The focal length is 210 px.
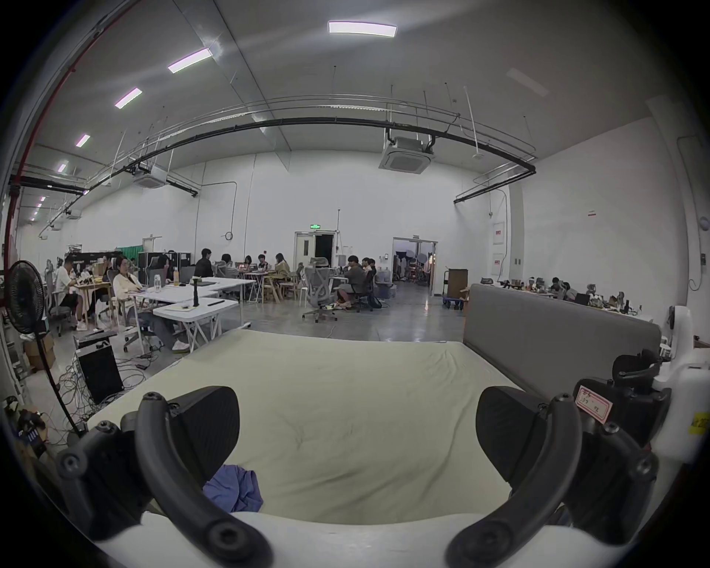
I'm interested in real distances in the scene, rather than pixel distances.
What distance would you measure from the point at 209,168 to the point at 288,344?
31.088ft

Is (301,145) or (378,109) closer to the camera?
(378,109)

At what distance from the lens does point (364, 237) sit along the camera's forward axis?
24.161 feet

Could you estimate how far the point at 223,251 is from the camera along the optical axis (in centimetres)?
711.1

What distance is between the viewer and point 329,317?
13.615 feet

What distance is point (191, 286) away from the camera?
202.6 centimetres

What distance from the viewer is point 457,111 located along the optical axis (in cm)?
366.9

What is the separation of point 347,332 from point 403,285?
17.696ft

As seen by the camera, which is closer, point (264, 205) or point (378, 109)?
point (378, 109)

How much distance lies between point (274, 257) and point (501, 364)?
746.4 cm

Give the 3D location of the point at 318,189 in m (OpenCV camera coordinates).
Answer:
(-1.318, -3.442, 7.095)

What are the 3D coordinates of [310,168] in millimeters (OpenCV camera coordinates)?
(-1652, -4309, 6979)

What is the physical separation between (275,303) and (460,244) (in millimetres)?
6912

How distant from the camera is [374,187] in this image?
717.7 centimetres

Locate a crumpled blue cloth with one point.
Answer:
(234, 487)

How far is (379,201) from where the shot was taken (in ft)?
23.77

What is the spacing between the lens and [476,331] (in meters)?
1.42

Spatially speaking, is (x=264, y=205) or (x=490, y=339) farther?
(x=264, y=205)
